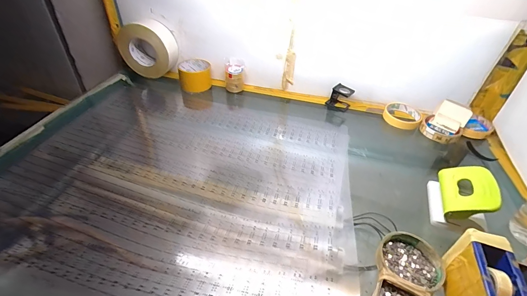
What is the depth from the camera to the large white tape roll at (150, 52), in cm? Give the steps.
Opposite edges: (116, 47), (178, 47)
Actual span parallel to the image plane ≈ 15.8 cm
Span in pixels = 178 − 116 = 62 px
Focal length ≈ 270 px
Depth = focal length × actual span / span in pixels = 270 × 15.8 / 62 = 68.8 cm
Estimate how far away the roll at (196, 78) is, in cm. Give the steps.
Opposite edges: (194, 58), (194, 93)
Actual span parallel to the image plane ≈ 9.1 cm
Span in pixels = 93 − 58 = 35 px
Depth = focal length × actual span / span in pixels = 270 × 9.1 / 35 = 70.2 cm
